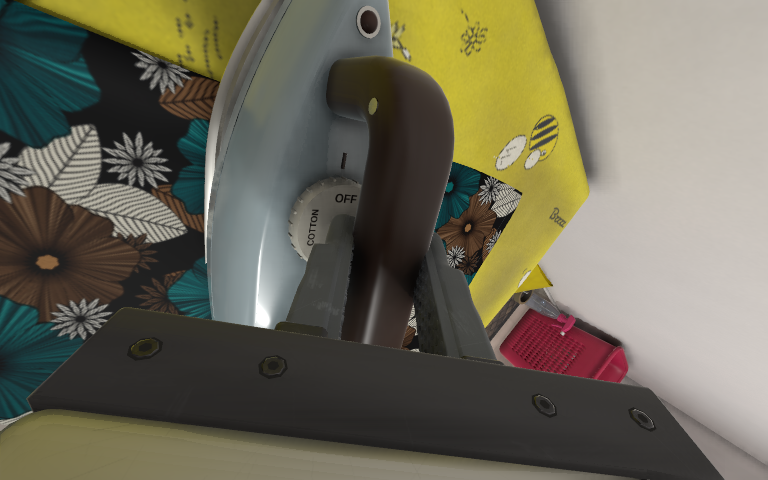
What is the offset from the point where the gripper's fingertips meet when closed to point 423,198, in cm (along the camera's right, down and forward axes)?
(1.4, -1.5, -3.6)

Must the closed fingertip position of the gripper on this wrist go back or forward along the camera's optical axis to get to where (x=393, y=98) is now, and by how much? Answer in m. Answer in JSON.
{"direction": "back", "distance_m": 0.044}

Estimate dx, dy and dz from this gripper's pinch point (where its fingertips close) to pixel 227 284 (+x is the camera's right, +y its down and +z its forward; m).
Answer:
(-0.082, 0.023, 0.020)

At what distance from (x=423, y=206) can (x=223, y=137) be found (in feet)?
0.401

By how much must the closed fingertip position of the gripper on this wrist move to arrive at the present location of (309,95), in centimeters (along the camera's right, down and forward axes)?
(-3.3, -6.5, -0.7)

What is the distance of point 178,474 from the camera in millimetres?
40

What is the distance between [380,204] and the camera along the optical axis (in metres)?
0.114

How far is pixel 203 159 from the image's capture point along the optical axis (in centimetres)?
23.2

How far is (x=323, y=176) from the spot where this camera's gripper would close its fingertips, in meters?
0.046

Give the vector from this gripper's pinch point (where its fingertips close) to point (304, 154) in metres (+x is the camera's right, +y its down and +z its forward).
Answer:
(-0.037, -0.041, 0.002)

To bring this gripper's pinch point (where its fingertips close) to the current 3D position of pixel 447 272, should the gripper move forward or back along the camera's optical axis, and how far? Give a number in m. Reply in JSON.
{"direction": "back", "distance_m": 0.033}

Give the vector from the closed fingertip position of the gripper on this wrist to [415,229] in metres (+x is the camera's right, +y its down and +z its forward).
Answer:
(0.012, -0.004, -0.032)

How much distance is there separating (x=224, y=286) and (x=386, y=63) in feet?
0.447

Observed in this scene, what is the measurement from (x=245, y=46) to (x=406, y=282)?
0.148 m

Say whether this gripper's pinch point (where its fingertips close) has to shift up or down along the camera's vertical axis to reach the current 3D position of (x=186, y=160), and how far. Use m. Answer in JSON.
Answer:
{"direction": "up", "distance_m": 0.056}

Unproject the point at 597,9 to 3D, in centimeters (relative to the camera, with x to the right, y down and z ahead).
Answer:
(22.2, -24.0, 34.1)

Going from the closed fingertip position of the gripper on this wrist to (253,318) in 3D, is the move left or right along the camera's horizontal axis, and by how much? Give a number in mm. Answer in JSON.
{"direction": "left", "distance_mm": 69}

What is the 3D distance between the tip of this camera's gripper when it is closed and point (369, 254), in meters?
0.033

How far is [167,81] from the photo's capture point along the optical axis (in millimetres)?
203

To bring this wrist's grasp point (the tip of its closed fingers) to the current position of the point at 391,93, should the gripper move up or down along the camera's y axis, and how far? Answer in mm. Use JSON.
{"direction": "up", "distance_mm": 49}
